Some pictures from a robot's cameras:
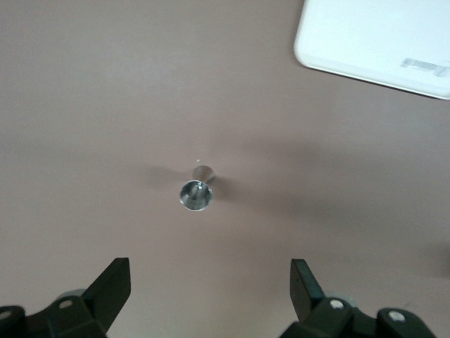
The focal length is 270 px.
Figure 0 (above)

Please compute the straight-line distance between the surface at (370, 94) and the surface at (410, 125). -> About 94 millimeters apart.
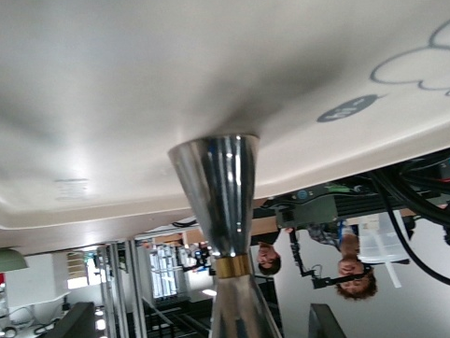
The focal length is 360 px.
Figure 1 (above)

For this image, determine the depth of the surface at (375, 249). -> I'd estimate 768 millimeters.
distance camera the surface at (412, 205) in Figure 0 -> 526 millimeters or so.
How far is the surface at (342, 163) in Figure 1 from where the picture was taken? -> About 250 millimeters.
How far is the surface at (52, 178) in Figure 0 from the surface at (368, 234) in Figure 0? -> The distance is about 625 millimeters.
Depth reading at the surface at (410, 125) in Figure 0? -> It's roughly 490 millimeters from the lens.
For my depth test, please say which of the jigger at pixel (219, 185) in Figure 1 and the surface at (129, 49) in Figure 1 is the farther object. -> The more distant is the jigger at pixel (219, 185) in Figure 1.
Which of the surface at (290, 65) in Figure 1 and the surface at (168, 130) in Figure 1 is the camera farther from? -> the surface at (168, 130) in Figure 1
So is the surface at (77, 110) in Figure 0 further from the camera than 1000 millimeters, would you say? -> No.
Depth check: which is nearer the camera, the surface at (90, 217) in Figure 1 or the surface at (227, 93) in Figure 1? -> That would be the surface at (227, 93) in Figure 1.
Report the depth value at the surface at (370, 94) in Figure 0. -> The camera is 478 millimeters from the surface at (370, 94) in Figure 0.
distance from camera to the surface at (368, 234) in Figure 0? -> About 541 millimeters from the camera.
